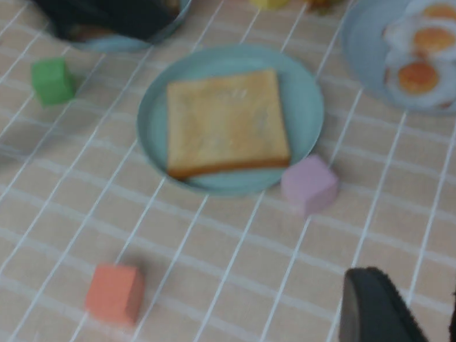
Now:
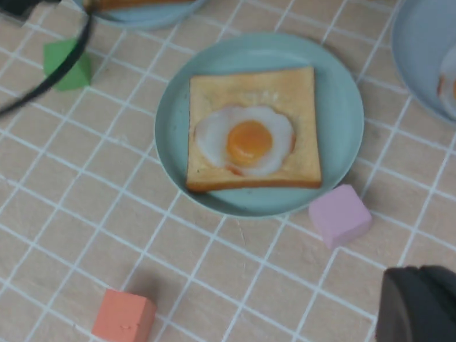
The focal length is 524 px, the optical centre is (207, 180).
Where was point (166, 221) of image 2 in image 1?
[150, 208]
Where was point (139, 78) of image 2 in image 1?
[119, 92]
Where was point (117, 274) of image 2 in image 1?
[106, 258]
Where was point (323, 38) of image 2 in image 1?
[281, 48]
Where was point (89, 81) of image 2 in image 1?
[73, 96]
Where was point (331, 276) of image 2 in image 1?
[307, 240]
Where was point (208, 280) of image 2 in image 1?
[193, 255]
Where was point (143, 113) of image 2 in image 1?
[123, 120]
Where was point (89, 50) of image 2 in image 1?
[72, 72]
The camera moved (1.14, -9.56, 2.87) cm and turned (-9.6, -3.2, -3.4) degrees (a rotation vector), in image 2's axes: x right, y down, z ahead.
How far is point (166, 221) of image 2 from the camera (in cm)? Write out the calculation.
In image 1: (150, 208)
Lens distortion: small
With the camera's turn undone = (150, 208) rotated by (9.6, 3.2, 3.4) degrees = (180, 117)
Parallax in y = 117 − 221 = -104 px
Pixels from centre = 117 − 180 = -63 px
Depth = (focal length × move down − pixels from centre × move ahead) ÷ parallax = (524 × (-9.56) − (-63) × 2.87) ÷ (-104) = (-5009.44 − (-180.81)) ÷ (-104) = -4828.63 ÷ (-104) = 46.4 cm
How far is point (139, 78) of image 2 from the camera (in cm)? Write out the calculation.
In image 1: (119, 92)
Lens distortion: small
With the camera's turn undone = (119, 92) rotated by (9.6, 3.2, 3.4) degrees = (154, -5)
Parallax in y = -5 − 78 = -83 px
Pixels from centre = -5 − 180 = -185 px
Depth = (focal length × move down − pixels from centre × move ahead) ÷ parallax = (524 × (-9.56) − (-185) × 2.87) ÷ (-83) = (-5009.44 − (-530.95)) ÷ (-83) = -4478.49 ÷ (-83) = 54.0 cm
